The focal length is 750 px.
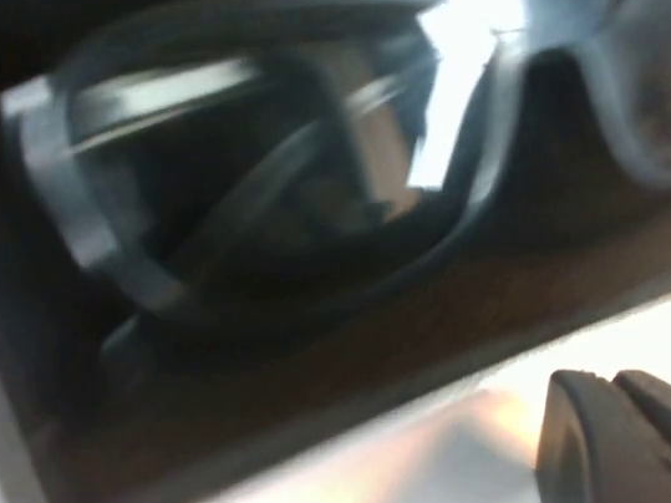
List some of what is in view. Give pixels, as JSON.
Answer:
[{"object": "dark-framed glasses", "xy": [110, 239]}]

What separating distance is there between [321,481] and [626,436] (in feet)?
0.20

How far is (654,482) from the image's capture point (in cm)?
7.7

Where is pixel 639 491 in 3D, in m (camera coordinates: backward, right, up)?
(-0.075, 0.030, -0.024)

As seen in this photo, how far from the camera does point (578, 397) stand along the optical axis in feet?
0.33

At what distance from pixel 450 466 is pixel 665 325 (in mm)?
64

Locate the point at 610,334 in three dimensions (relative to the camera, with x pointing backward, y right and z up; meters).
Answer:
(-0.164, 0.059, -0.018)

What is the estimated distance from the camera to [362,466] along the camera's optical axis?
0.14m

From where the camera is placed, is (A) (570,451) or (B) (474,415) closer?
(A) (570,451)

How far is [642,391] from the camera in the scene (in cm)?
10.4

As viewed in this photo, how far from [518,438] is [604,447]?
0.06 metres

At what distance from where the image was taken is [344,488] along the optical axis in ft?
0.45

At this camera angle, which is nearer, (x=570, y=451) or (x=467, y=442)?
(x=570, y=451)

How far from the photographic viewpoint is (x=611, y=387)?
0.11 metres

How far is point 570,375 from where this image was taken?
11.3 centimetres

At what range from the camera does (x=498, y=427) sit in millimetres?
147
